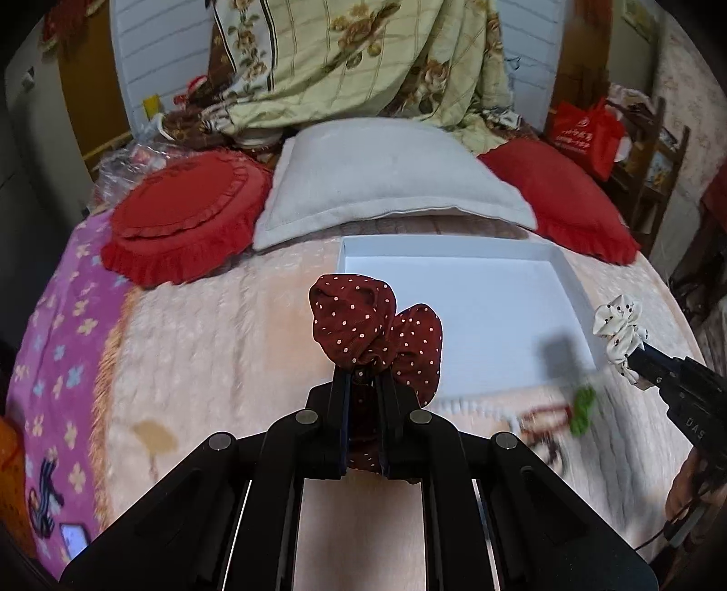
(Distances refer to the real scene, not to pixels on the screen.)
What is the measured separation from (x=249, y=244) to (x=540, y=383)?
1.350 ft

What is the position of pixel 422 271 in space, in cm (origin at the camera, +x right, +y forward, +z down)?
(8.2, 35.9, -3.4)

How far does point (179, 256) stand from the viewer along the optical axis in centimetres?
33.0

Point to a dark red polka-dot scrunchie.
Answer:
(373, 332)

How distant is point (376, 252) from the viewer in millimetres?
369

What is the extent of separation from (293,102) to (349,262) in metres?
0.601

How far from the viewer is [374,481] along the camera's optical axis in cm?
20.7

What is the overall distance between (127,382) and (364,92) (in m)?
0.793

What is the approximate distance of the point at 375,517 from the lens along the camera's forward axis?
0.185m

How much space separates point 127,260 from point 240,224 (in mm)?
214

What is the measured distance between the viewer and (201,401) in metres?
0.247

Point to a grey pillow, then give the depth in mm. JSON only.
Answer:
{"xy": [386, 177], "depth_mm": 355}

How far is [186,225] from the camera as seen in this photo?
0.327 meters

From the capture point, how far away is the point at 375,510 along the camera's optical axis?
0.623 feet

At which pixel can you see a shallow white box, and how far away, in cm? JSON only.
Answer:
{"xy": [564, 273], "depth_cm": 34.4}

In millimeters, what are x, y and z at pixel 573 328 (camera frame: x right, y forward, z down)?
(292, 300, 43)

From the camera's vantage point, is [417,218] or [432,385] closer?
[432,385]

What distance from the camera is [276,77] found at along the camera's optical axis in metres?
0.615

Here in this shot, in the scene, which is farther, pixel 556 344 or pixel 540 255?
pixel 540 255

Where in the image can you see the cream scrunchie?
(618, 328)

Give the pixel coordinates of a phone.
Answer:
[75, 539]
